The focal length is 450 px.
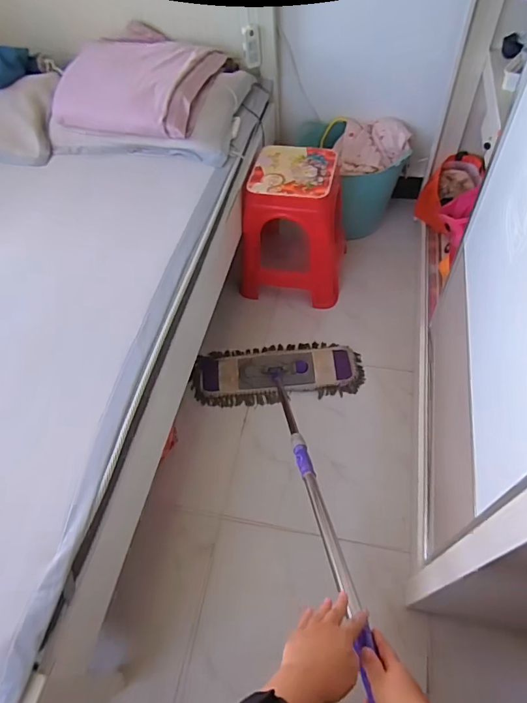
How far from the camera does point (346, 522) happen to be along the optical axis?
131.7 centimetres

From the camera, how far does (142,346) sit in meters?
1.08

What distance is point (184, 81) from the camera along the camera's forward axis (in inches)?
57.94

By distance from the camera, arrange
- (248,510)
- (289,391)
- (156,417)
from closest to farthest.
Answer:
(156,417)
(248,510)
(289,391)

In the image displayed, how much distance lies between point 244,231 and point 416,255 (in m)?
0.71

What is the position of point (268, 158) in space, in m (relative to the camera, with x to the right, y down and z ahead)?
(0.017, -0.679, 1.583)

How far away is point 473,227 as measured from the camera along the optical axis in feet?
3.79

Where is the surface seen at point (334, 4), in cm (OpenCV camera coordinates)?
(25.8, -126.8, 164.1)

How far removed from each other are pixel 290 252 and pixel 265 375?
71.9cm

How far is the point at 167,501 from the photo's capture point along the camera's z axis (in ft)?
4.58

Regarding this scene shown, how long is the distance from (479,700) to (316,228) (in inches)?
54.92

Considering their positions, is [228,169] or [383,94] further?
[383,94]

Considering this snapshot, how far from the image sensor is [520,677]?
3.724 ft

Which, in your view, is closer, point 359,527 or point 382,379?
point 359,527

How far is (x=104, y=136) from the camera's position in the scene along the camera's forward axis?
1579 millimetres

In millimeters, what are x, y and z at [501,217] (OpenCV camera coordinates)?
(494, -278, 934)

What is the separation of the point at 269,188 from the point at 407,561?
1.20 m

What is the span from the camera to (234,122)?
1578mm

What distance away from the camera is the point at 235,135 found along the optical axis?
1574mm

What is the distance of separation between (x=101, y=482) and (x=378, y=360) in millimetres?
1040

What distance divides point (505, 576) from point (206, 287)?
1.13 meters

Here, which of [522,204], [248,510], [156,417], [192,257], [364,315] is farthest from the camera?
[364,315]
